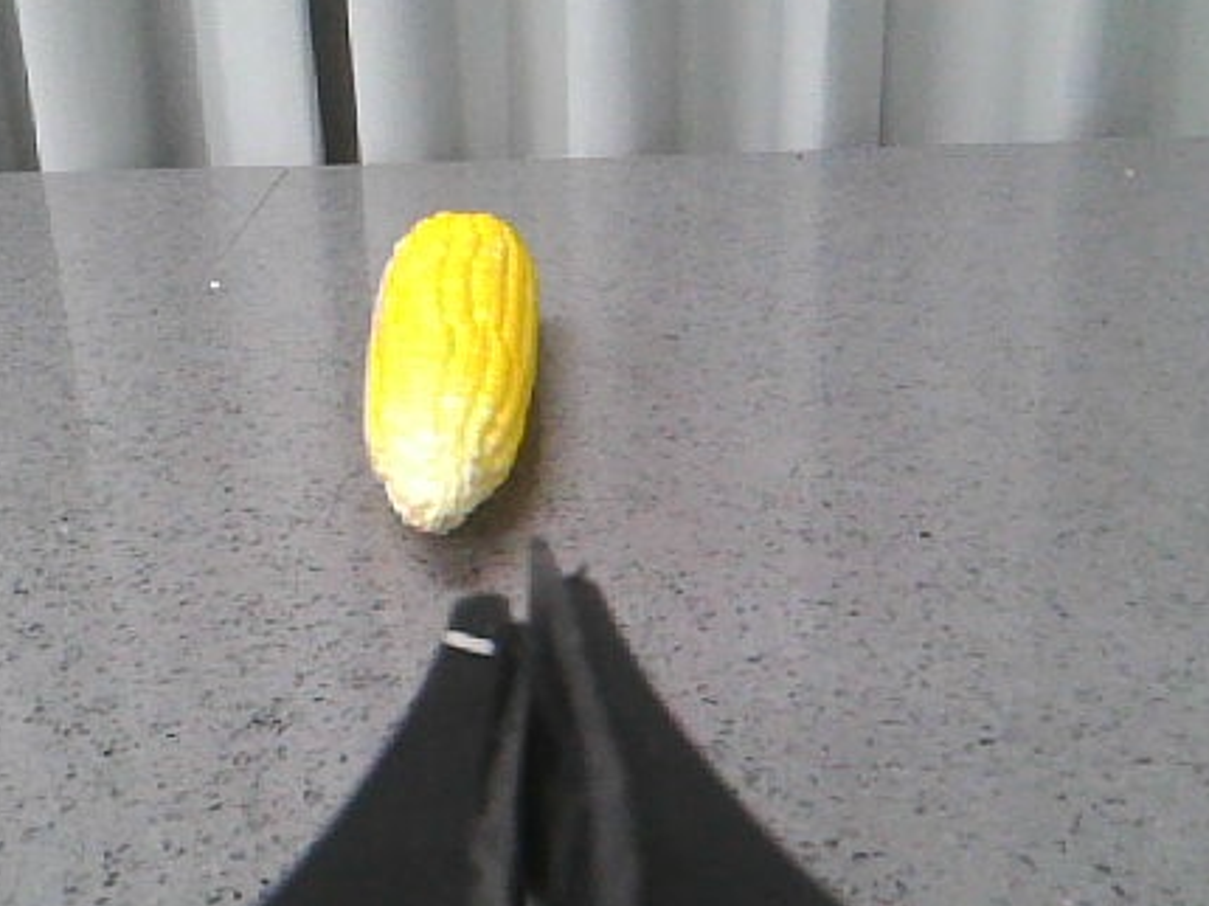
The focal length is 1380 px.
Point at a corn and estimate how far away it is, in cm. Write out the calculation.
Pixel: (451, 367)
Opposite edges: (365, 367), (534, 377)
Span in the image = √((534 - 365)² + (377 - 367)²) = 169 px
True span ≈ 4.6 cm
Distance = focal length · true span / span in the image = 1380 · 4.6 / 169 = 37.6 cm
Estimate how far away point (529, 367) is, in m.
0.394
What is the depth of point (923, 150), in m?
0.730
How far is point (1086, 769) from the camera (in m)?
0.262
